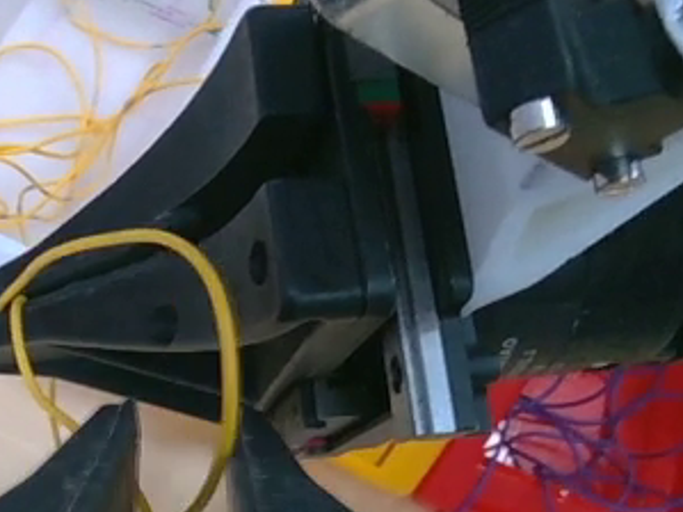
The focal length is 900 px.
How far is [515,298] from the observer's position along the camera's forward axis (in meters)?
0.16

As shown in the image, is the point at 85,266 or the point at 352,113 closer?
the point at 352,113

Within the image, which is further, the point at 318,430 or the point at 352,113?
the point at 318,430

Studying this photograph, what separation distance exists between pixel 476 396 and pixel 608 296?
1.68 inches

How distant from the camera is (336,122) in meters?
0.14

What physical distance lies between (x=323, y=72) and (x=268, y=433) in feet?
0.18

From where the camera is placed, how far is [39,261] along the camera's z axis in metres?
0.18

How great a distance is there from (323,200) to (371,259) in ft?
0.04

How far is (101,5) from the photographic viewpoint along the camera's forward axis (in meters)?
0.41

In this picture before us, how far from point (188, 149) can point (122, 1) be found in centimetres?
28.0

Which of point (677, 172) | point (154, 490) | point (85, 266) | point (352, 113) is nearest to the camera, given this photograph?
point (677, 172)

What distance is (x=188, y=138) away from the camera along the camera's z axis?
15.9 cm

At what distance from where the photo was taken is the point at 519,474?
0.32 metres

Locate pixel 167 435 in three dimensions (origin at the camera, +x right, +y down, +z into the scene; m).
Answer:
(-0.067, 0.069, 0.336)

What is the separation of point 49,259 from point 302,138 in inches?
2.60

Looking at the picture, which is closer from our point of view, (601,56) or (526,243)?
(601,56)

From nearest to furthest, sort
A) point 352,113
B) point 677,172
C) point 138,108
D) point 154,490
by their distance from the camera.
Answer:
1. point 677,172
2. point 352,113
3. point 154,490
4. point 138,108

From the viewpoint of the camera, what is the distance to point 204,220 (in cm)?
16.0

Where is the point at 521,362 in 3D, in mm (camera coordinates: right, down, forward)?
(33, 20, 171)

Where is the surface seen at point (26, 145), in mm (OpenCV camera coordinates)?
(-133, -47, 368)

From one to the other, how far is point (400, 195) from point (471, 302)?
0.063ft

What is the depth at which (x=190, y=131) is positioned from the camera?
0.520 ft

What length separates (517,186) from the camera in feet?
0.40
